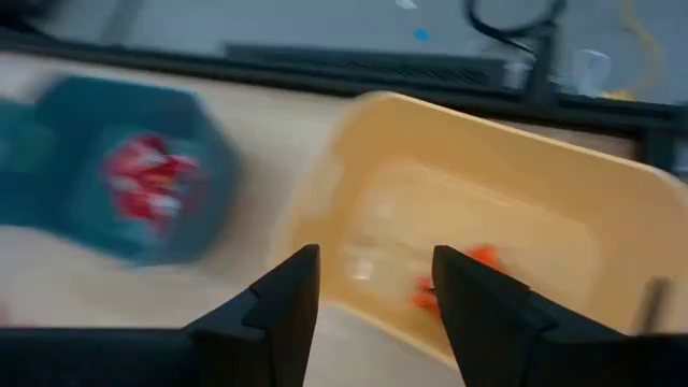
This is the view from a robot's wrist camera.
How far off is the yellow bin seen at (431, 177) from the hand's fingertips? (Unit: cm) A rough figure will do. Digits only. 19
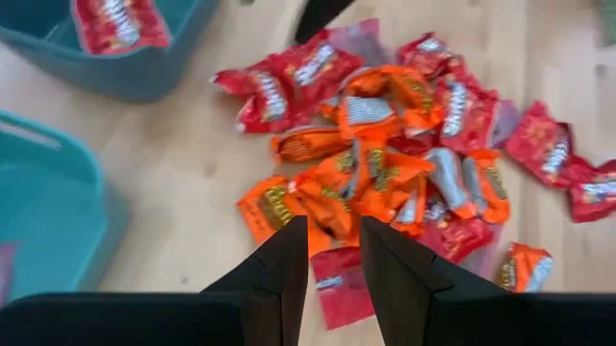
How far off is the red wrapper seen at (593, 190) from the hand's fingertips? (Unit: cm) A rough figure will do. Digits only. 33
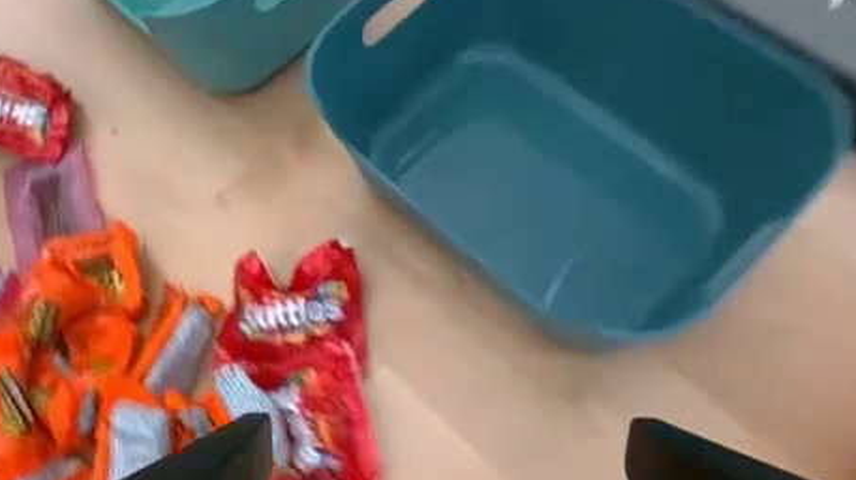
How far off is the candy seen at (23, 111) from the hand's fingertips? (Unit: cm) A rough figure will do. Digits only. 37
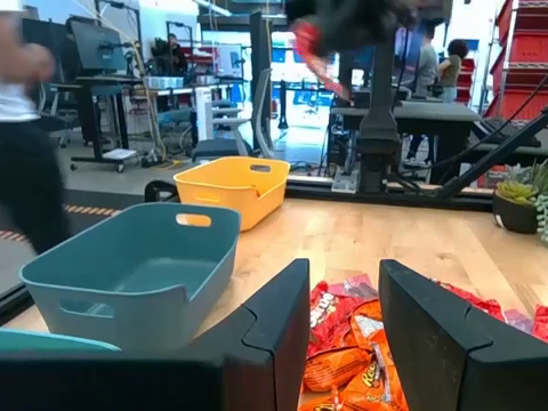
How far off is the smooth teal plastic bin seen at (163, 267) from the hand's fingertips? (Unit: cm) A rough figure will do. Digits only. 42
